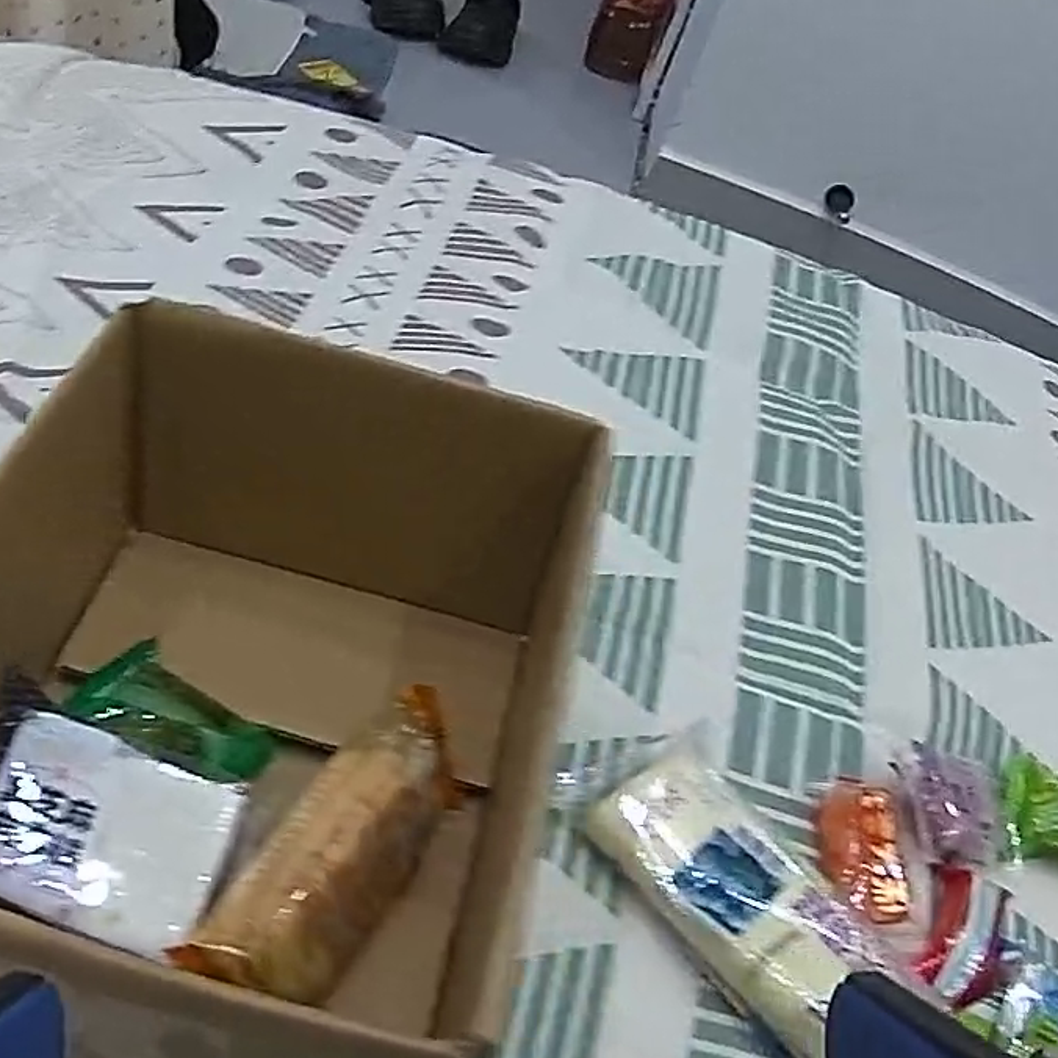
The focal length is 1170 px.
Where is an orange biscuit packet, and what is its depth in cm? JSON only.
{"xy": [331, 867], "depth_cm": 28.5}
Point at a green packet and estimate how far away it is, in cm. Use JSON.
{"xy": [166, 719], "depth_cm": 31.3}
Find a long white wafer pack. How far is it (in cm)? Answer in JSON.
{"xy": [714, 875], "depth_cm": 33.9}
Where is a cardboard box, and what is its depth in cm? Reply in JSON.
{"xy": [151, 1040], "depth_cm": 22.2}
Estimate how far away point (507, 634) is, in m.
0.392
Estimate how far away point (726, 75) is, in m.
1.378
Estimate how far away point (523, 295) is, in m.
0.541
